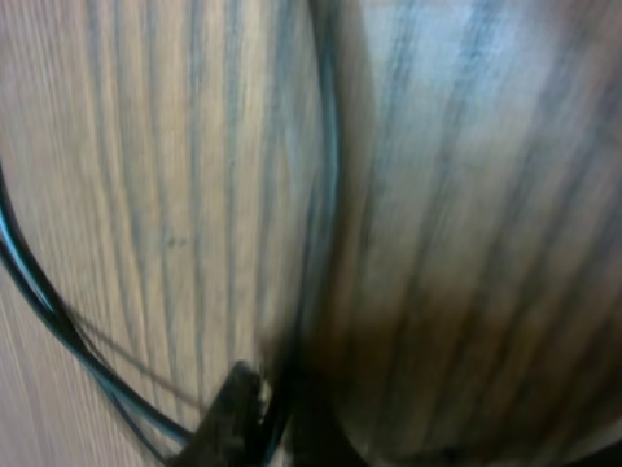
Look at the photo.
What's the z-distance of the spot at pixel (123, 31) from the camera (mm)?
Close to 89 millimetres.
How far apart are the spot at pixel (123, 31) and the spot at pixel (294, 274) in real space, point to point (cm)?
Just about 6.5 centimetres.
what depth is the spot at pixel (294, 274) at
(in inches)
Depth: 3.6 inches.
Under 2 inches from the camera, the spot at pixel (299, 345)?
nope
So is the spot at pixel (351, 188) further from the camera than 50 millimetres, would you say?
yep
